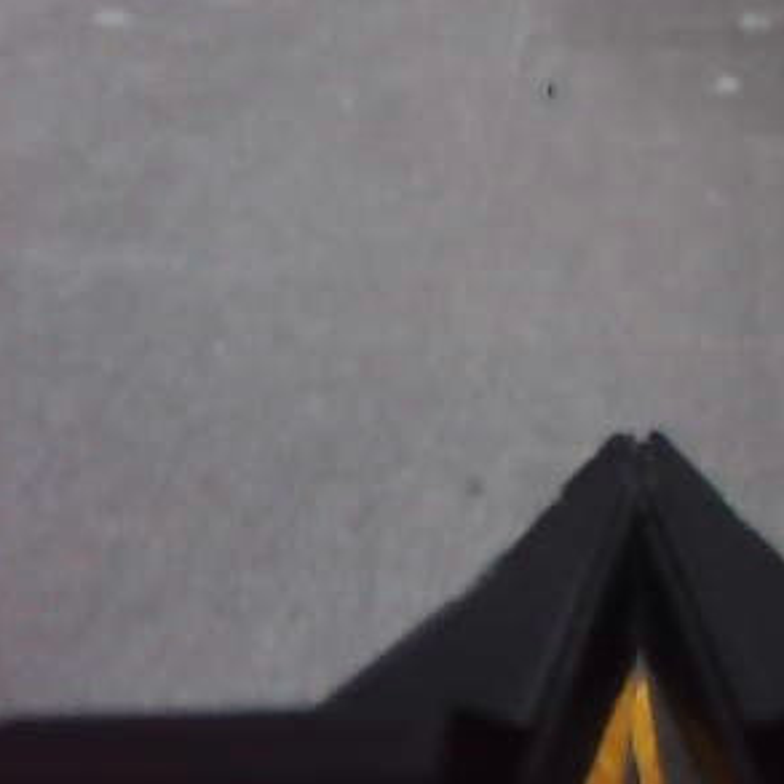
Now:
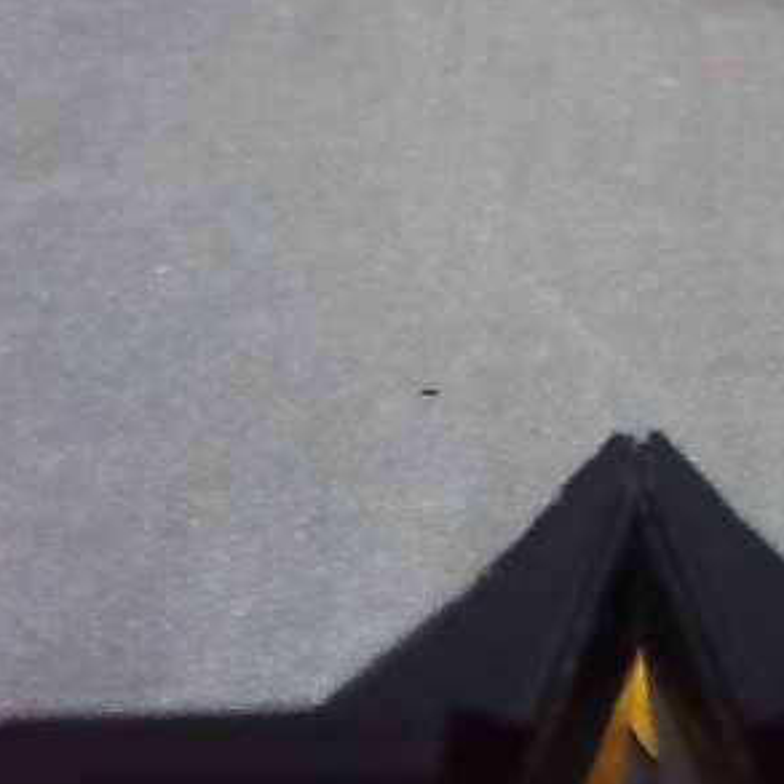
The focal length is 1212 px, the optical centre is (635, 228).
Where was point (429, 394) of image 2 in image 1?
[474, 491]
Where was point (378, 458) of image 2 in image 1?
[422, 550]
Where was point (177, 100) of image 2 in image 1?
[242, 182]
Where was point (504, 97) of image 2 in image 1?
[555, 202]
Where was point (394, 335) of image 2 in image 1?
[442, 428]
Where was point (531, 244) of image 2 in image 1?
[577, 348]
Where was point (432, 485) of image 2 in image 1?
hidden
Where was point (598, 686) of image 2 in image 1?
on the gripper
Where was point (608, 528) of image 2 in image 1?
on the gripper
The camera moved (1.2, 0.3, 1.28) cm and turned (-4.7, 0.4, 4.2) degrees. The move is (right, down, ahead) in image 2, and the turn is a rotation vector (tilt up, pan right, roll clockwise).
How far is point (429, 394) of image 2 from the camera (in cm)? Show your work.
Same point in image 1: (474, 491)
Lens distortion: small
Corrected for the turn = (474, 491) rotated by (4.7, -0.4, -4.2) degrees = (484, 400)
Shift in x = 484 - 429 = 55 px
Pixels from centre = 484 - 635 = -151 px
Depth = (focal length * move right - pixels from centre * move ahead) / shift = (1212 * 1.2 - (-151) * 1.28) / 55 = (1454.4 - (-193.28)) / 55 = 1647.68 / 55 = 30.0 cm
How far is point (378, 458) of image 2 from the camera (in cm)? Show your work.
Same point in image 1: (422, 550)
Lens distortion: small
Corrected for the turn = (422, 550) rotated by (4.7, -0.4, -4.2) degrees = (437, 461)
Shift in x = 437 - 378 = 59 px
Pixels from centre = 437 - 635 = -198 px
Depth = (focal length * move right - pixels from centre * move ahead) / shift = (1212 * 1.2 - (-198) * 1.28) / 59 = (1454.4 - (-253.44)) / 59 = 1707.84 / 59 = 28.9 cm
